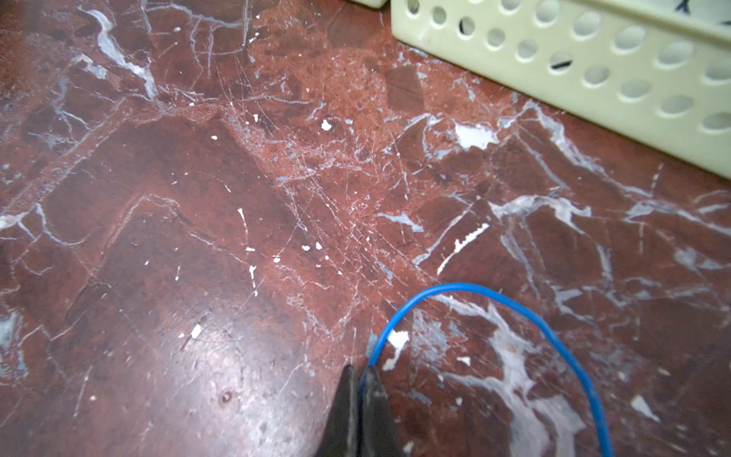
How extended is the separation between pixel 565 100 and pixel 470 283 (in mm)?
95

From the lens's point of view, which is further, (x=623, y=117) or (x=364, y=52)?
(x=364, y=52)

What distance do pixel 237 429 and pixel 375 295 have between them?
0.240 feet

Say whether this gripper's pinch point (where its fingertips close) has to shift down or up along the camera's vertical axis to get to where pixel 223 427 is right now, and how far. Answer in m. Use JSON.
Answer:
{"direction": "down", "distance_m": 0.023}

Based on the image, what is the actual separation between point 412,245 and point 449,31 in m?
0.102

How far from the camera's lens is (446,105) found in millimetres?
138

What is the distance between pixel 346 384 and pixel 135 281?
0.115 metres

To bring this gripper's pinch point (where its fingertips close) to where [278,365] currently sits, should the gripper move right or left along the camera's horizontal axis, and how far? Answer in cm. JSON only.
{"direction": "left", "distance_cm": 3.3}

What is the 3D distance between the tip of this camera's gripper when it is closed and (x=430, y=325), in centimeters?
3.4

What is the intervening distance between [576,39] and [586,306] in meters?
0.099

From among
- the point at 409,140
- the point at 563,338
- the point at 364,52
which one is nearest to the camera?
the point at 563,338

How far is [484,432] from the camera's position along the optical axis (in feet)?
0.306

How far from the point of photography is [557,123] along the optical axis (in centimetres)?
12.9

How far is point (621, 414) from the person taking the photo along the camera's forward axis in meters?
0.091

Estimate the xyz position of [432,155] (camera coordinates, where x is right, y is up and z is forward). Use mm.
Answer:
(38, 35, 130)

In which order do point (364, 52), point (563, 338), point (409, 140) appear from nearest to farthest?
point (563, 338)
point (409, 140)
point (364, 52)

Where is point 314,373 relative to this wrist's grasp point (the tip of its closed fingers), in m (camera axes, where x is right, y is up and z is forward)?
(-0.018, -0.004, 0.009)

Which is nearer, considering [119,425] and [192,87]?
[119,425]

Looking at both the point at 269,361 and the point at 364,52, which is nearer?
the point at 269,361

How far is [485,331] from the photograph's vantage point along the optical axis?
4.07 inches

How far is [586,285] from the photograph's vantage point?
4.14 inches

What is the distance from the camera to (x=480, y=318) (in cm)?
10.5

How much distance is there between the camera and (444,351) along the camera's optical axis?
0.103 metres

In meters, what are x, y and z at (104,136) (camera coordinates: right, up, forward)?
(-0.153, 0.053, 0.155)

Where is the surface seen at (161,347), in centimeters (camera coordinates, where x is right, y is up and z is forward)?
(-8.7, -4.9, 11.4)

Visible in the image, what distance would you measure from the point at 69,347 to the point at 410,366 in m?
0.155

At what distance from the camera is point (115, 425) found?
0.106 meters
